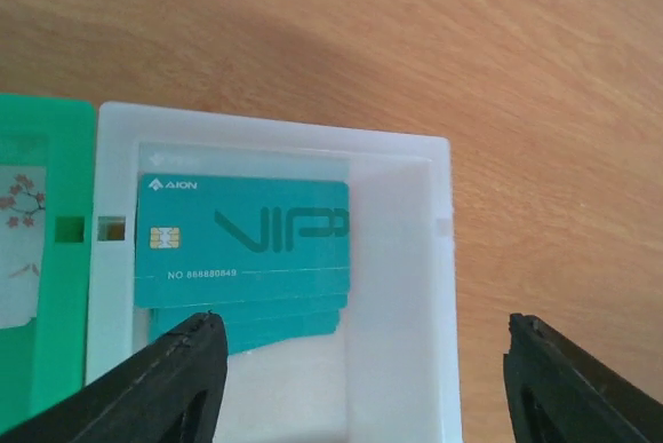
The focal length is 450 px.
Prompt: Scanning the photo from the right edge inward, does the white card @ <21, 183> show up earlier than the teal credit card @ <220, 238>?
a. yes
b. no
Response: b

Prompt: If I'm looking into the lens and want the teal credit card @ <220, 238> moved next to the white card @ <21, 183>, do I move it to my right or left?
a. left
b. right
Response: b

